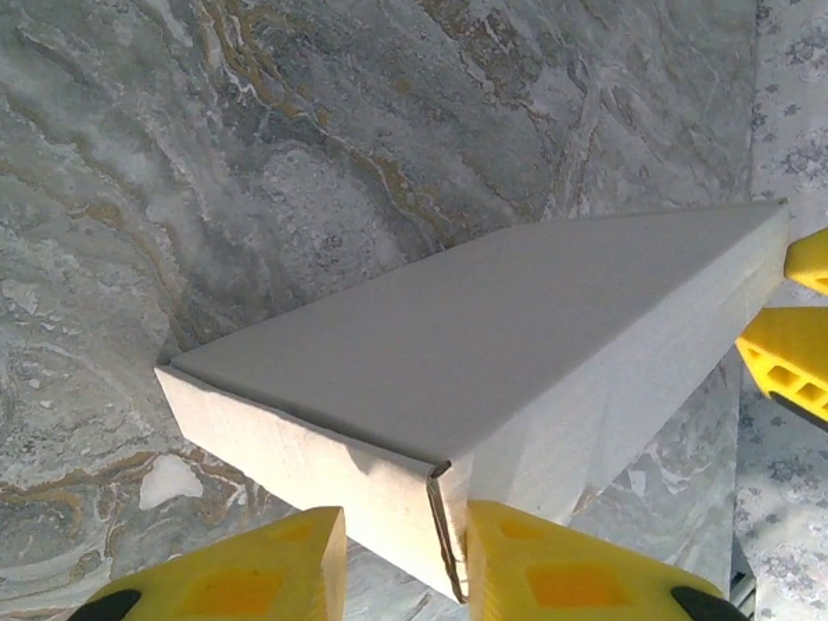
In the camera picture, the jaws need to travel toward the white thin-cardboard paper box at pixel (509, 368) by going up.
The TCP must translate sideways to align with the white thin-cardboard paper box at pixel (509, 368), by 2.4 cm right.
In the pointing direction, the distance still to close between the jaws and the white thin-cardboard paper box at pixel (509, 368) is 3.3 cm.
